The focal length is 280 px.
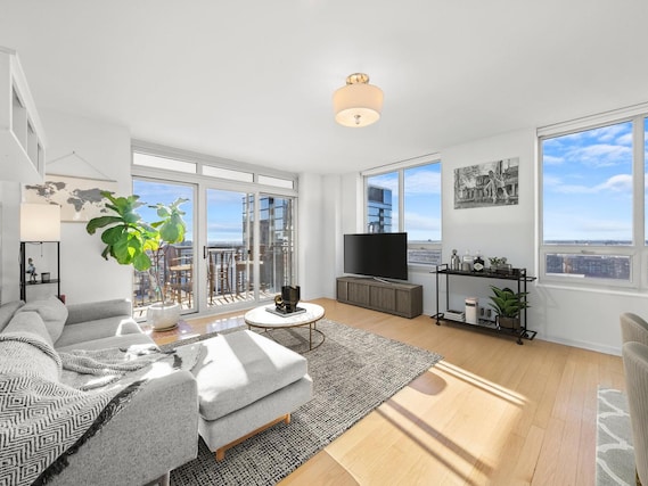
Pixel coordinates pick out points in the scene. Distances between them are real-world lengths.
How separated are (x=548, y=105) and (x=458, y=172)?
130 centimetres

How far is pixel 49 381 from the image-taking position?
109cm

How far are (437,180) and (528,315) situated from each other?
2.31 m

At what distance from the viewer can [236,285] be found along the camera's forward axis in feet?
16.4

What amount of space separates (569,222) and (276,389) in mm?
3786

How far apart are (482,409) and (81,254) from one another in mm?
4220

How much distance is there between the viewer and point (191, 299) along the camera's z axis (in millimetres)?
4431

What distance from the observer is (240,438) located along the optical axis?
1627 mm

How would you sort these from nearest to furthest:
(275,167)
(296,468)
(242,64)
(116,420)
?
(116,420)
(296,468)
(242,64)
(275,167)

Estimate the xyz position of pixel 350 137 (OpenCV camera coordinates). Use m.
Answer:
(0.35, -1.42, 3.73)

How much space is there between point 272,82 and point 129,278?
2.88 meters

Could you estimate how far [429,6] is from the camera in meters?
1.62

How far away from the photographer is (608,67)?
7.17ft

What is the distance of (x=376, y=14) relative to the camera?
1.68m

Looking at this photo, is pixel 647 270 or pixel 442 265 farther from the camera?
pixel 442 265

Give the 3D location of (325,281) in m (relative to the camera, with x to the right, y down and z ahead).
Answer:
(0.03, 0.83, 5.95)

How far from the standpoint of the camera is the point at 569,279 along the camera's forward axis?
3.30m

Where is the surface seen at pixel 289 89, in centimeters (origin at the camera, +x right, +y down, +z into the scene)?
(-30, -138, 251)

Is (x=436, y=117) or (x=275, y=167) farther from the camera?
(x=275, y=167)

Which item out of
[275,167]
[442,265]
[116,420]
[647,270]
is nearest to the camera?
[116,420]

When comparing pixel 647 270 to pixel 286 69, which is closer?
pixel 286 69

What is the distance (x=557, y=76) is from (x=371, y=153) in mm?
2415

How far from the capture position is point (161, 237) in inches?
141
